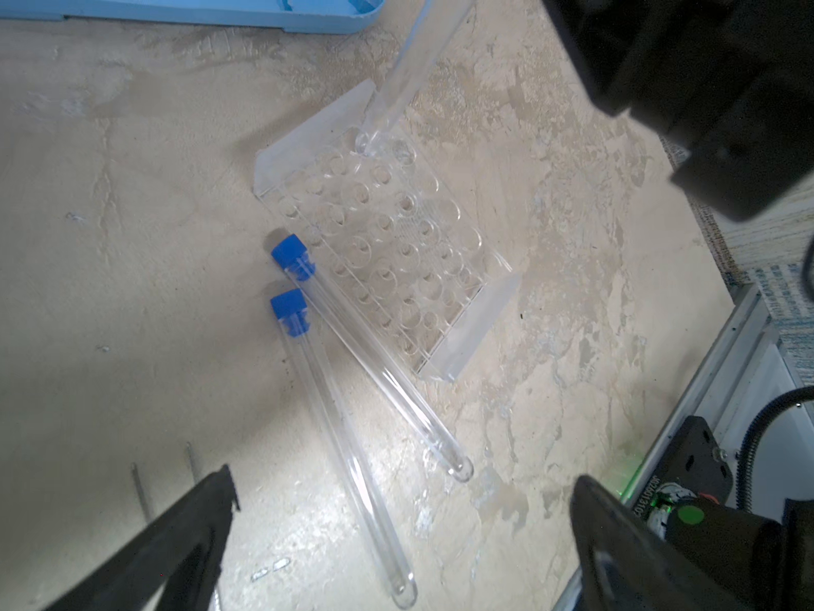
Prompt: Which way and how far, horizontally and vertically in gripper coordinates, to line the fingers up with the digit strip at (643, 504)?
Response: It's 186 mm right and 162 mm down in the gripper's frame.

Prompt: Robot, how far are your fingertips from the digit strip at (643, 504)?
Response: Looks like 269 mm.

